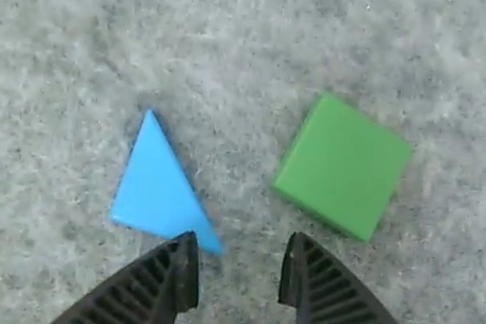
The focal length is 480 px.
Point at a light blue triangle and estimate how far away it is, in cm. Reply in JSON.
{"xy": [158, 187], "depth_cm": 14.2}
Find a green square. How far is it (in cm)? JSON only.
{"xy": [342, 167], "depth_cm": 15.3}
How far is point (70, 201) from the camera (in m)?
0.14
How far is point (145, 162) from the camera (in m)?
0.14
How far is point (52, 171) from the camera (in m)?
0.14
